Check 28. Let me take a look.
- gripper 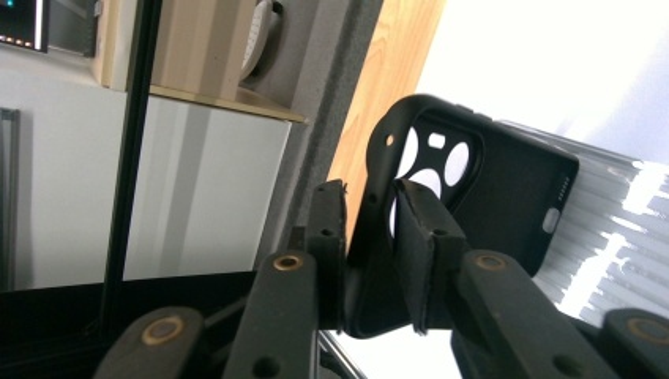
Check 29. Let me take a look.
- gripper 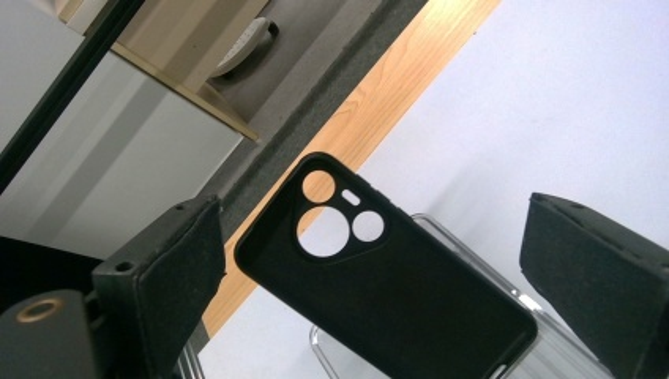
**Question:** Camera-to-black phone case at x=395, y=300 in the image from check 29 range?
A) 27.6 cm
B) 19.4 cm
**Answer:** B) 19.4 cm

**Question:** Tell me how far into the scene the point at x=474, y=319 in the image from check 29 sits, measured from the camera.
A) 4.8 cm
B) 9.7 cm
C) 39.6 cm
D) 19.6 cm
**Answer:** D) 19.6 cm

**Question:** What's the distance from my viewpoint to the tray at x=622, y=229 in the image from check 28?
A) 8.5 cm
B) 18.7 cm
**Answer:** B) 18.7 cm

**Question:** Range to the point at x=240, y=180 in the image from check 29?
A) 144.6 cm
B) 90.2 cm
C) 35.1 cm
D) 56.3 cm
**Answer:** A) 144.6 cm

